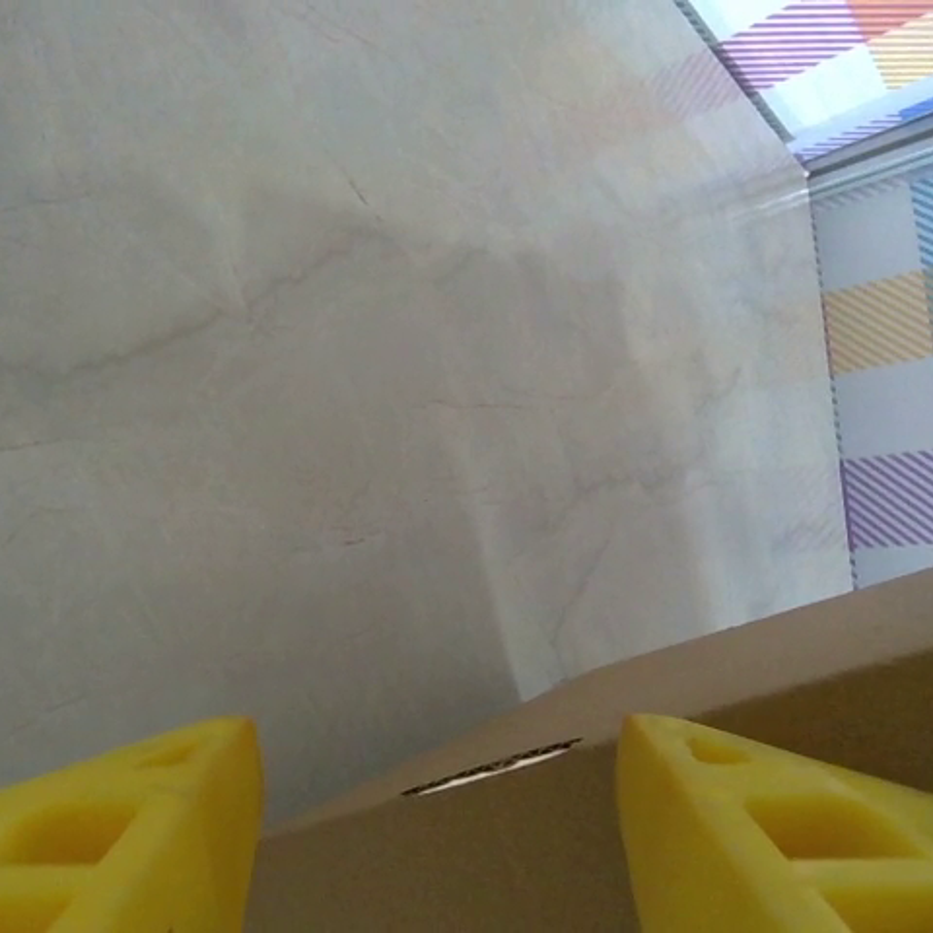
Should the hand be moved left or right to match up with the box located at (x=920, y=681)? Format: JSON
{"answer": "right"}
